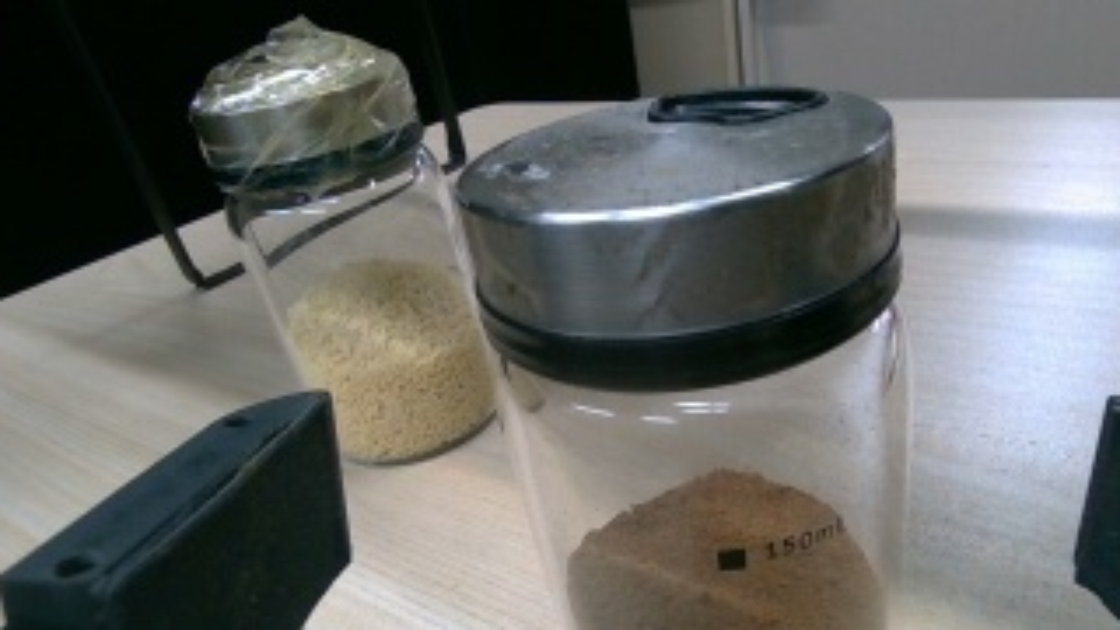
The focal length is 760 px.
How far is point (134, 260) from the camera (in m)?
0.447
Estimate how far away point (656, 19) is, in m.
1.790
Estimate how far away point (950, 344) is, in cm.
24.5
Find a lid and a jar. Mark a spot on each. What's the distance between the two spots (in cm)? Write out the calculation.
Lid: pixel (680, 222), depth ~ 7.6 cm
Jar: pixel (341, 211), depth ~ 19.2 cm
Gap across the image ~ 8.3 cm
Depth gap = 19.2 - 7.6 = 11.6 cm
Distance = sqrt(gap across the image**2 + depth gap**2) = sqrt(8.3**2 + 11.6**2) = 14.3 cm
